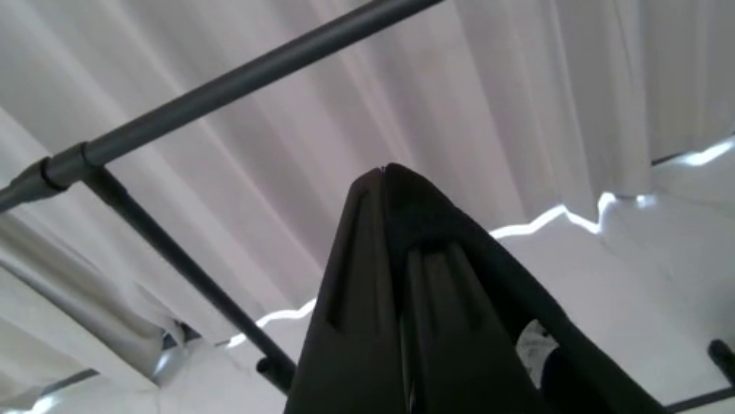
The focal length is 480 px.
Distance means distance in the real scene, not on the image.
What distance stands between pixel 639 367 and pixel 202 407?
4.350 feet

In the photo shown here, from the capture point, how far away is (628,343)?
4.028ft

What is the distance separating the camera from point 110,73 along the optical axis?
1110mm

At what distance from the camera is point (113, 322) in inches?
64.15

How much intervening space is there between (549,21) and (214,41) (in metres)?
0.796

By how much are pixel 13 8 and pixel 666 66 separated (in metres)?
1.596

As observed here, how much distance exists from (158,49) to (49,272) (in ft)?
2.820

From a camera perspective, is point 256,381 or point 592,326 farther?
point 256,381

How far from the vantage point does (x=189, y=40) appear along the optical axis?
42.77 inches

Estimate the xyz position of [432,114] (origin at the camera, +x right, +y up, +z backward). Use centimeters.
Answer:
(17.8, 25.0, -129.4)

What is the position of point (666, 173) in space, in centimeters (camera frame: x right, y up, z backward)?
(94.6, 10.7, -152.7)

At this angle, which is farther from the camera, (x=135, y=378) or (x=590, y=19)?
(x=135, y=378)

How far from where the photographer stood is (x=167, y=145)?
1244mm

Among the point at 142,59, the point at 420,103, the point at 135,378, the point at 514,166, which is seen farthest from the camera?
the point at 135,378

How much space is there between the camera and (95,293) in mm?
1573

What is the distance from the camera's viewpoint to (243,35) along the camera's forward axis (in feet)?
3.595

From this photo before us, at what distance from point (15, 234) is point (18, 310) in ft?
0.855

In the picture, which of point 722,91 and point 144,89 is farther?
point 722,91

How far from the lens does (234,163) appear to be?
1313 millimetres

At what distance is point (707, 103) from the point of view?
138.6 centimetres

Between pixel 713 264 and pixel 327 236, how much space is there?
107.3 cm

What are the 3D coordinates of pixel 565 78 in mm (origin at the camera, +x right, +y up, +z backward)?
(505, 328, -1219)

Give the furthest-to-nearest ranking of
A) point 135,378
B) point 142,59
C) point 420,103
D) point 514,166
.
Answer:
point 135,378 → point 514,166 → point 420,103 → point 142,59
